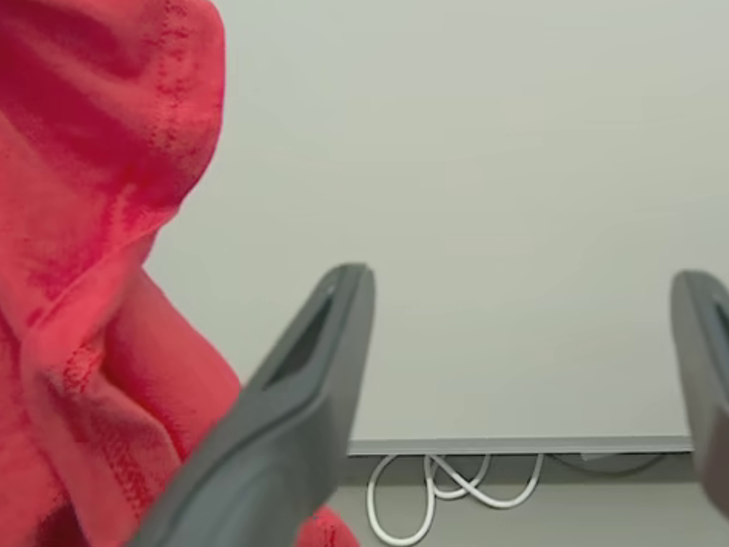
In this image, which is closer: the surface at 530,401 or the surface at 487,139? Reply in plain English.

The surface at 530,401 and the surface at 487,139 differ in depth, and the closer of them is the surface at 487,139.

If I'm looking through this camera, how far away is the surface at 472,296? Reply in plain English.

The surface at 472,296 sits 746 millimetres from the camera.

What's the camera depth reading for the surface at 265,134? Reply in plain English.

Judging by eye, the surface at 265,134 is 734 millimetres from the camera.

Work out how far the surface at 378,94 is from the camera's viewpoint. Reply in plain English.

The surface at 378,94 is at a depth of 684 millimetres.

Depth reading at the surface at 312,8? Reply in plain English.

From the lens, the surface at 312,8 is about 669 millimetres away.

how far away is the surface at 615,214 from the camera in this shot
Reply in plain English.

Measured from the camera, the surface at 615,214 is 668 millimetres away.

